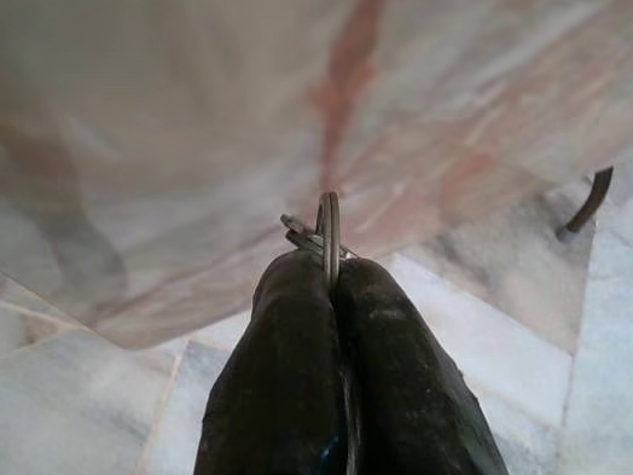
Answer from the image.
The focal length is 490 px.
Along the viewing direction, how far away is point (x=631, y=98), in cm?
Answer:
29.3
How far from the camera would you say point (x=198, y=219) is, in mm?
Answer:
185
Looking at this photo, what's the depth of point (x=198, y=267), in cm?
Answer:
24.5
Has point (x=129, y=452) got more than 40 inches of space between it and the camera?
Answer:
No
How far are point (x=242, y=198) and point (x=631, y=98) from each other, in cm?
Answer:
24.6
